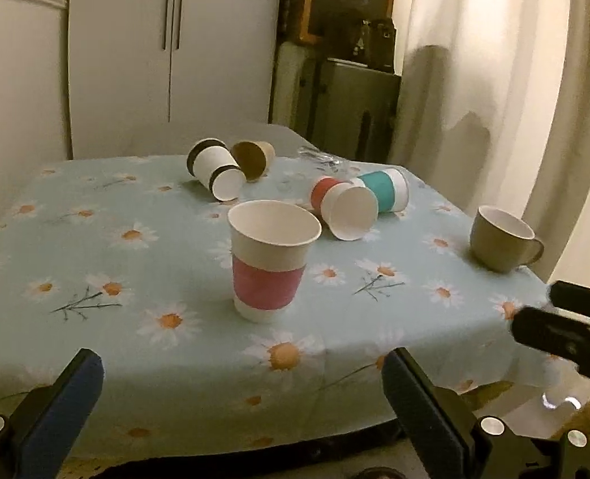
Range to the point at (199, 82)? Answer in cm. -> 151.9 cm
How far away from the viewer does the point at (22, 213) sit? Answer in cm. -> 39.1 cm
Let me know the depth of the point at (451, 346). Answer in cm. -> 34.8 cm
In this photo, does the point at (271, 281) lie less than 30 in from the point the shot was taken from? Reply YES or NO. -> YES
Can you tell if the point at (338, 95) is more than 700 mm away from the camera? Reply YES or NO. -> YES
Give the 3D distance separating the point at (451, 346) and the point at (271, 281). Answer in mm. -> 225 mm
